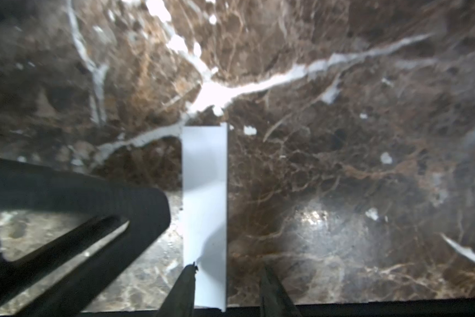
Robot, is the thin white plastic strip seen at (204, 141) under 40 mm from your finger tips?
No.
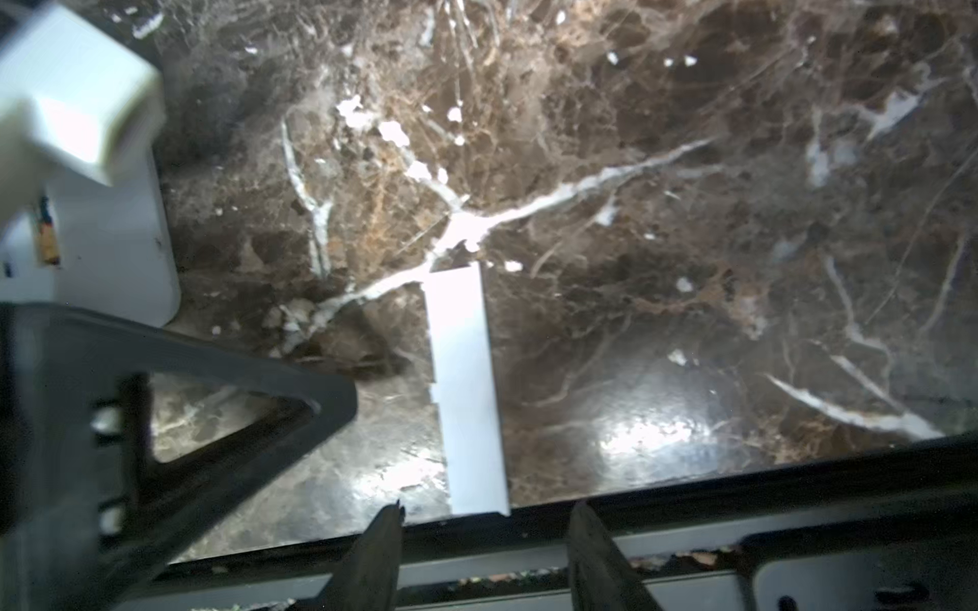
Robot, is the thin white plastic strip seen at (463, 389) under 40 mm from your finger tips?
No.
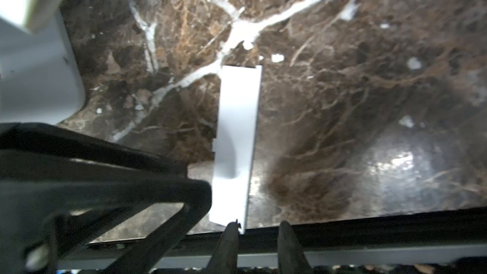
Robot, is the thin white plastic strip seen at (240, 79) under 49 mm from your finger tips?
No.
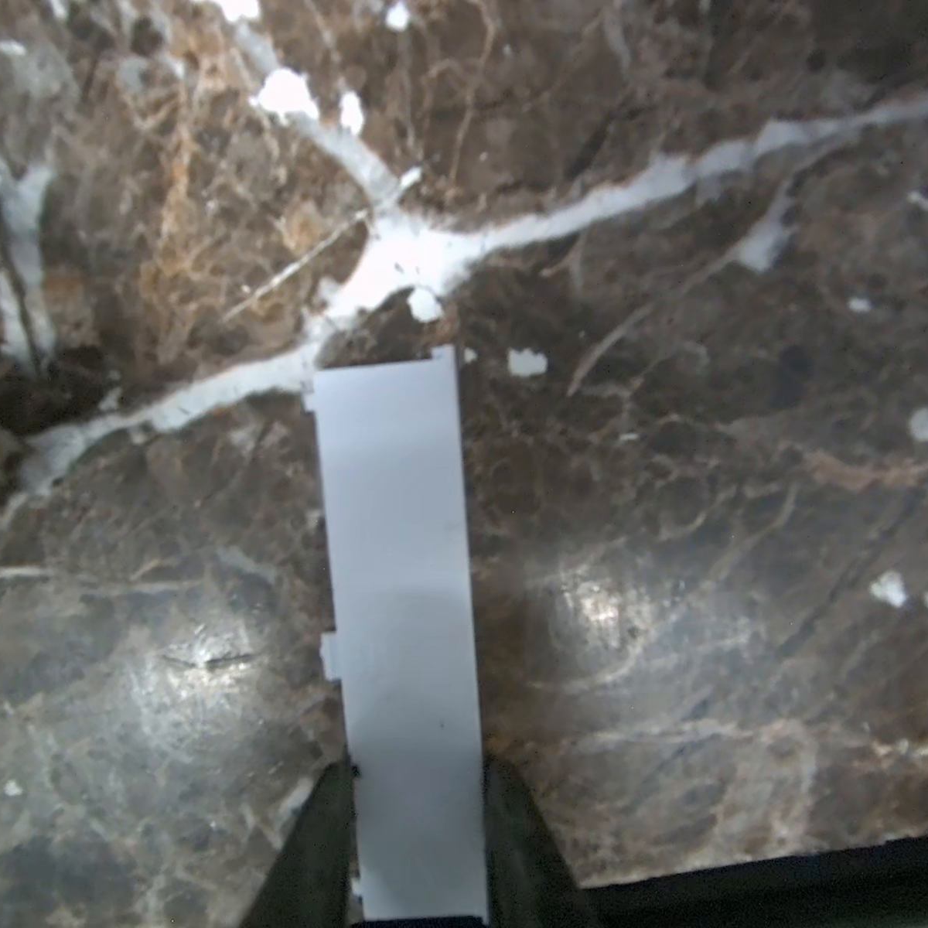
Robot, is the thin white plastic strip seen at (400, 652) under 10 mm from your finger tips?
No.
